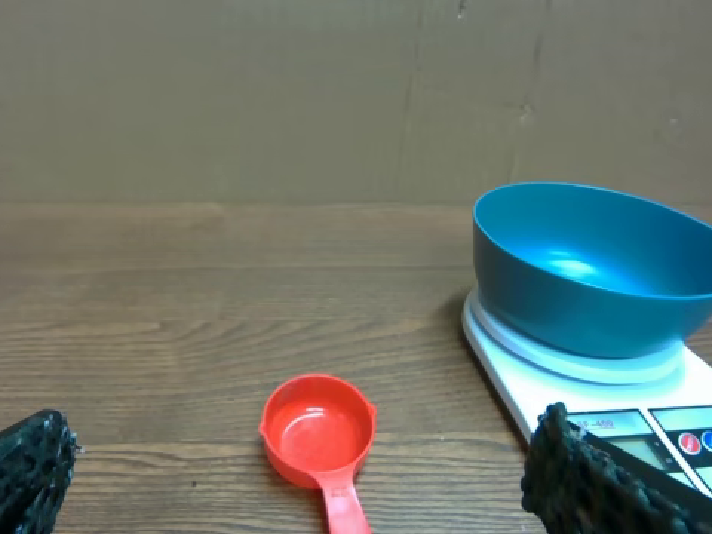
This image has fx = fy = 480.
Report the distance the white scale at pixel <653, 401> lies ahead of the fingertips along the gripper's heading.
Around 16.3 cm.

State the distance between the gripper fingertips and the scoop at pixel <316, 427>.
Around 20.7 cm.

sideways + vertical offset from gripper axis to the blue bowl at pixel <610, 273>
24.6 cm to the right; 10.3 cm down.

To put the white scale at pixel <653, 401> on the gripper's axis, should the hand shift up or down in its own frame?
Down.

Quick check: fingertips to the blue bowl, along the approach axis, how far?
Around 27.8 cm.

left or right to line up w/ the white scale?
Right.

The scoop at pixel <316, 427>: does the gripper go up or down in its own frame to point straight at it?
Down.

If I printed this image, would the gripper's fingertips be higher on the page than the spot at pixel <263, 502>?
Yes.

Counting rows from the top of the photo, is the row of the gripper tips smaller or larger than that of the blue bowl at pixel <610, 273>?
Larger.

